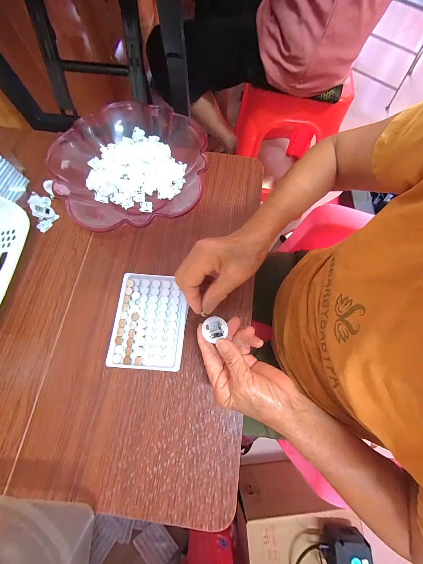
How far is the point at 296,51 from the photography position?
0.44 m

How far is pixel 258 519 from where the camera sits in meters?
0.49

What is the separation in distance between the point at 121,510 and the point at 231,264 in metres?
0.33

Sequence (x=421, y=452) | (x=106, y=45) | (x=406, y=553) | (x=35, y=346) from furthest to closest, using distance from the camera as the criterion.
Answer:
(x=106, y=45), (x=35, y=346), (x=406, y=553), (x=421, y=452)

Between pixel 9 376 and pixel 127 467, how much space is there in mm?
216

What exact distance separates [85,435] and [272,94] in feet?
2.83

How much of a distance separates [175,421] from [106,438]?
94mm

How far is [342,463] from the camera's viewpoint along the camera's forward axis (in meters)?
0.21

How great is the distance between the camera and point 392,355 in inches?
7.41

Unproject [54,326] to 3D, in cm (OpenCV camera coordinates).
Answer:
(-24.0, 6.9, 30.7)

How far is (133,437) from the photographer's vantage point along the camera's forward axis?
26.9 centimetres

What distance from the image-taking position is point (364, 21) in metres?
0.41

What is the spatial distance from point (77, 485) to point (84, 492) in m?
0.01

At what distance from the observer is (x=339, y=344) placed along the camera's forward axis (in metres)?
0.23

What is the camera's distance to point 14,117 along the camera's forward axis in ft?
1.62

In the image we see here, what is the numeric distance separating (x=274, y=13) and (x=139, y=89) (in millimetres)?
329

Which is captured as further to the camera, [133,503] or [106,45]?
[106,45]

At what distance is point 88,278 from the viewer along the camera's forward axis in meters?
0.33

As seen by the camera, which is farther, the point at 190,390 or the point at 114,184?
the point at 114,184

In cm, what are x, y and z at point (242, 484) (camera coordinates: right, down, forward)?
(9.1, 60.2, 59.7)

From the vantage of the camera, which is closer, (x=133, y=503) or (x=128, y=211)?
(x=133, y=503)

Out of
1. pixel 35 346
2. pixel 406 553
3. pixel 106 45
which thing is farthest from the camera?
pixel 106 45

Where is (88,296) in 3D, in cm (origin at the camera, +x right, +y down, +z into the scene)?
(-19.8, 2.3, 32.3)
